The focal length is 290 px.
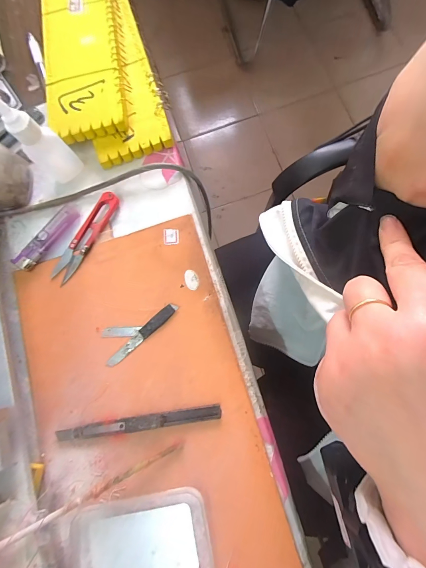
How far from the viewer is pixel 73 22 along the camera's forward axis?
0.323m

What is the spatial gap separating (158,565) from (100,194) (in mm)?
331

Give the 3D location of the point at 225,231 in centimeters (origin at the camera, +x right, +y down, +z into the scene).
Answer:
(4.7, -18.3, 100.1)

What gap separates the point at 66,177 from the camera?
305 millimetres

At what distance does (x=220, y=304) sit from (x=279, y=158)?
3.070 ft

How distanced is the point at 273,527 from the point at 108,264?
26.6 centimetres

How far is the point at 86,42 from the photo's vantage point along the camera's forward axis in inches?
12.46

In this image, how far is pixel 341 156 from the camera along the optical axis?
0.368m

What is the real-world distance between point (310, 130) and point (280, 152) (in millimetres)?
146

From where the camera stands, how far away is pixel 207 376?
25.5cm

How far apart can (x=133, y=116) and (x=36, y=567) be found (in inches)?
15.85

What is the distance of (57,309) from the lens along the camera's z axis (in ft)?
0.931

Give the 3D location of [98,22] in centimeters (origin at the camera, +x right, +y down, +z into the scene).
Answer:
(-12.6, -29.1, 31.8)

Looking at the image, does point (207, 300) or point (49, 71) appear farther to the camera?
point (49, 71)

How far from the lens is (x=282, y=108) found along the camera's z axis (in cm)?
107.2

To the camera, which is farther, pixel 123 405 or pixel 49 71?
pixel 49 71

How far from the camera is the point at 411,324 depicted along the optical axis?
12.7 centimetres

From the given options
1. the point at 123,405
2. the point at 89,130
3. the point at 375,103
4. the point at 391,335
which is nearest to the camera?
the point at 391,335

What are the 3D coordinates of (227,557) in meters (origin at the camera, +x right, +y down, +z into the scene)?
(0.012, 0.211, 0.226)

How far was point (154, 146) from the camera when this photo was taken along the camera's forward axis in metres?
0.299

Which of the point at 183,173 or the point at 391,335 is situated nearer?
the point at 391,335

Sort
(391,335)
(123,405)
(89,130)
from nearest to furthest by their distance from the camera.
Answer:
(391,335)
(123,405)
(89,130)

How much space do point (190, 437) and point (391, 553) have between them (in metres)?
0.156
